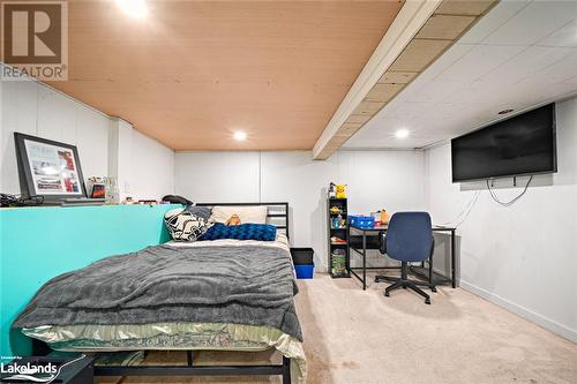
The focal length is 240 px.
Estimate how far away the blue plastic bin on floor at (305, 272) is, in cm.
393.6
